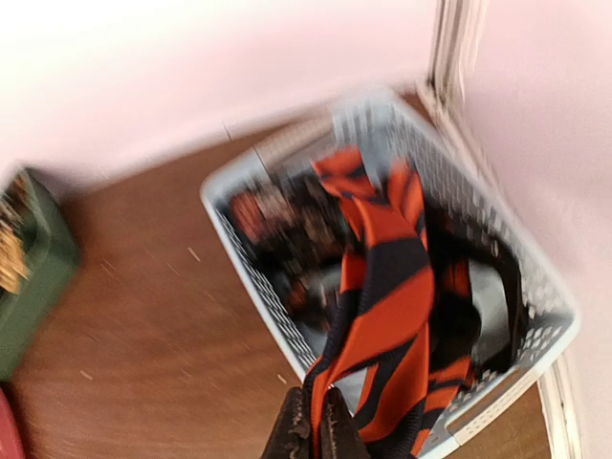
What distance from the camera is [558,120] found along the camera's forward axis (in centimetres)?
23.6

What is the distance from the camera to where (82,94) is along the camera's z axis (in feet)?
1.076

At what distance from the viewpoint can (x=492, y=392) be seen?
0.664 ft

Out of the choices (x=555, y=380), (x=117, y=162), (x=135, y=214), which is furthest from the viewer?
(x=117, y=162)

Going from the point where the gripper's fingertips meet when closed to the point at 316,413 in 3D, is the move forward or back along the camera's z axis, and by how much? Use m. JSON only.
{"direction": "back", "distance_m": 0.019}

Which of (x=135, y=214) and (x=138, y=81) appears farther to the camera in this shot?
(x=135, y=214)

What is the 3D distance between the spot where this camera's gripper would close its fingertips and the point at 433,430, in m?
0.184

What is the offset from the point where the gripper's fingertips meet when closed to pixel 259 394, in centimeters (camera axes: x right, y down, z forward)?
(-5.2, 11.2, 19.9)

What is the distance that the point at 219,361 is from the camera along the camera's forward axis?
0.310 metres

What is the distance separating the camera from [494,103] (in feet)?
1.109

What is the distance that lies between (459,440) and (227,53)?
1.467 feet

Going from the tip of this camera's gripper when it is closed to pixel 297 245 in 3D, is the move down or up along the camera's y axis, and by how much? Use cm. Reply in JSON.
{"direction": "up", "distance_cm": 3.8}

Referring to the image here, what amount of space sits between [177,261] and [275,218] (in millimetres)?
161

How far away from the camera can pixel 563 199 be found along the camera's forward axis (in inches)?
10.25

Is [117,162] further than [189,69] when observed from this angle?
Yes

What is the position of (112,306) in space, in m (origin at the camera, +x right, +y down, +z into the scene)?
(-0.252, 0.101, 0.353)

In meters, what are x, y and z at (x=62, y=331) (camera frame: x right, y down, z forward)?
(-0.350, 0.147, 0.350)

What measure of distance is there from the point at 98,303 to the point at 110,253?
2.75 inches

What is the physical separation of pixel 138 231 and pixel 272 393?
0.267 metres

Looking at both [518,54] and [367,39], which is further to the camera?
[367,39]

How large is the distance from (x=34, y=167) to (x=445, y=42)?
2.158ft

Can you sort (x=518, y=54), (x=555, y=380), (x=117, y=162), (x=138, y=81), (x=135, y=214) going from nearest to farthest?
(x=518, y=54) < (x=555, y=380) < (x=138, y=81) < (x=135, y=214) < (x=117, y=162)

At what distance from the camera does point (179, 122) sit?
16.67 inches

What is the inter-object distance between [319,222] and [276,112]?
0.222 m

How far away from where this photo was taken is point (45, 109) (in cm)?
32.3

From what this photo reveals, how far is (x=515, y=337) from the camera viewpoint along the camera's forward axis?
0.233 m

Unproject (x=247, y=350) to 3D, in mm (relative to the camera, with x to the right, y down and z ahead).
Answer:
(-64, 126, 311)
